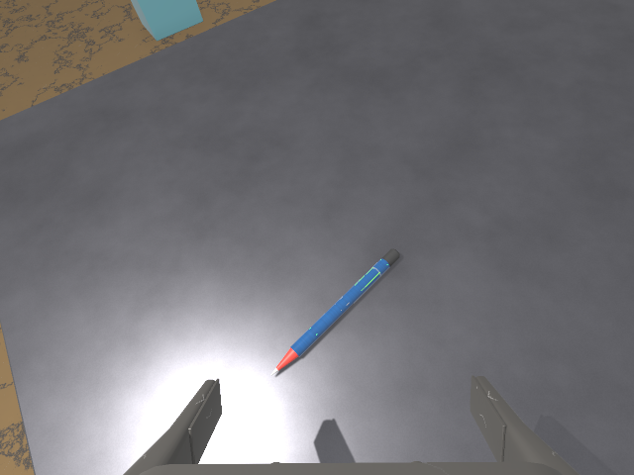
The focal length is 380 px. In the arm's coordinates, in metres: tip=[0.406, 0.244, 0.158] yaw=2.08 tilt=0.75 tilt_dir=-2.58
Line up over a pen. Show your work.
Pen: at (338, 309)
Going straight down, the gripper lands at: (350, 418)
Error right in the image ≈ -0.006 m
Error up in the image ≈ 0.065 m
Image right, in the arm's axes = (cos(yaw), sin(yaw)) = (cos(2.08), sin(2.08)) = (-0.487, 0.873)
Image up, in the arm's axes = (-sin(yaw), cos(yaw)) = (-0.873, -0.487)
Move = error right · image right + error up · image up = -0.006 · (-0.487, 0.873) + 0.065 · (-0.873, -0.487) = (-0.054, -0.037) m
Target = tip + move = (0.406, 0.244) + (-0.054, -0.037) = (0.352, 0.207) m
Length of the move = √((-0.054)² + (-0.037)²) = 0.065 m
Lined up to begin with (within 0.02 m)? 0.065 ≥ 0.02, so no
